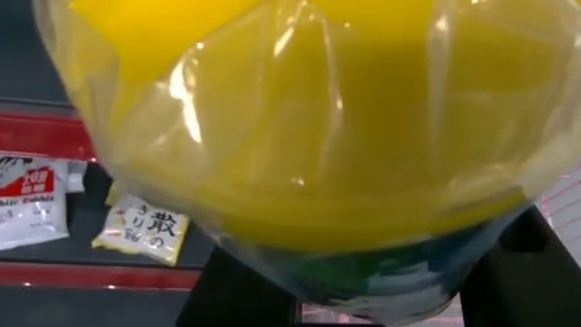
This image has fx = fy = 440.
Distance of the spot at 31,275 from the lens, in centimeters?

About 73.8 centimeters

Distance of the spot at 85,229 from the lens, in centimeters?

About 74.9 centimeters

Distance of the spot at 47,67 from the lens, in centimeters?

About 38.6 centimeters

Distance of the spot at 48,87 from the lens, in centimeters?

About 37.4 centimeters

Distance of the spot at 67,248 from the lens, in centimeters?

About 73.5 centimeters

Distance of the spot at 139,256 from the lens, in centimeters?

About 72.8 centimeters

